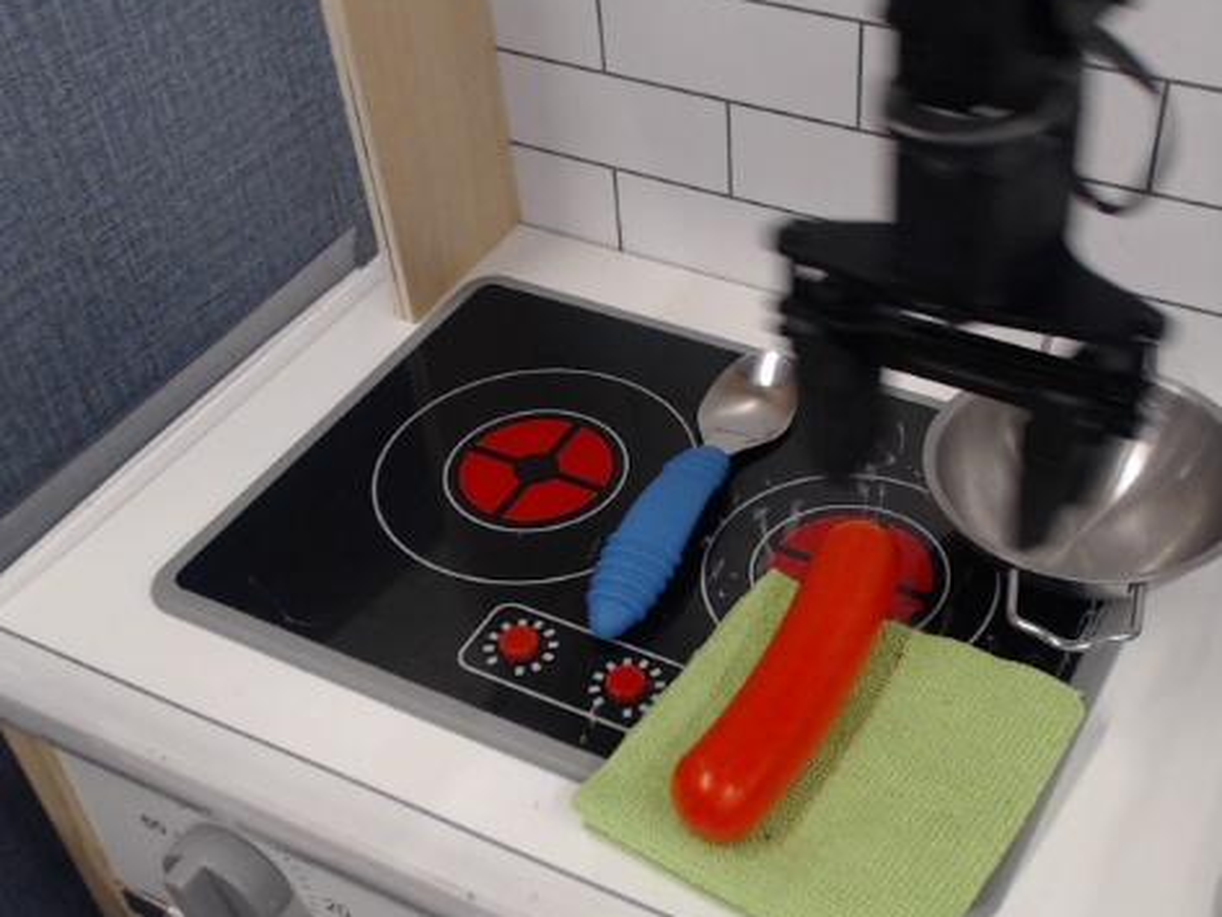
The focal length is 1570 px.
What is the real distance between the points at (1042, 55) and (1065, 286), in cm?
5.7
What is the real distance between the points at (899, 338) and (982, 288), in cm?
3.5
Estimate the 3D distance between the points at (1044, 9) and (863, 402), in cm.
12.0
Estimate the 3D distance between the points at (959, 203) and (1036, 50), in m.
0.036
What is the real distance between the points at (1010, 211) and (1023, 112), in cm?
2.2
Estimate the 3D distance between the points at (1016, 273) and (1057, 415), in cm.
3.4
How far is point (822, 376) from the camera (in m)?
0.397
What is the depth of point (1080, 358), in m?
0.364
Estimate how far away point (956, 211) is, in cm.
34.8
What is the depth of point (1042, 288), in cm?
36.6
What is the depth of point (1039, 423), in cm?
36.8
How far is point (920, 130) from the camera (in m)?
0.331
